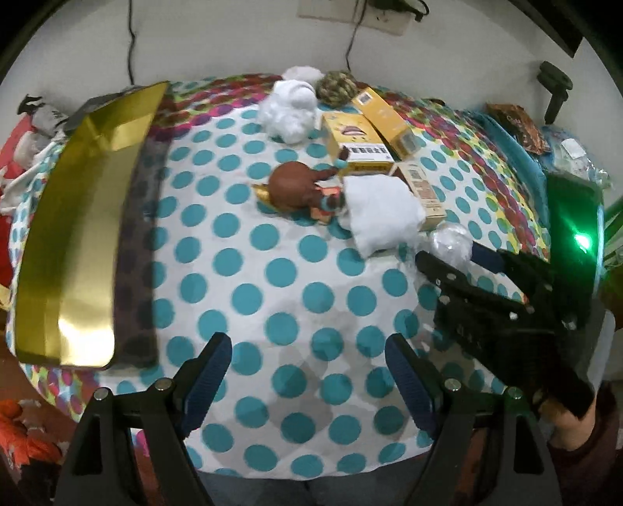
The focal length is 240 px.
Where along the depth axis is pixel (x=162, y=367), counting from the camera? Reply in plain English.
Measured from the camera, pixel (x=162, y=367) is 146 mm away.

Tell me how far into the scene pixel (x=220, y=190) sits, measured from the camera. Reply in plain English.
The camera is separated from pixel (x=220, y=190) by 206 mm.

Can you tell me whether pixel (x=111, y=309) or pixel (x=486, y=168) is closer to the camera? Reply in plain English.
For pixel (x=111, y=309) versus pixel (x=486, y=168), closer to the camera is pixel (x=111, y=309).

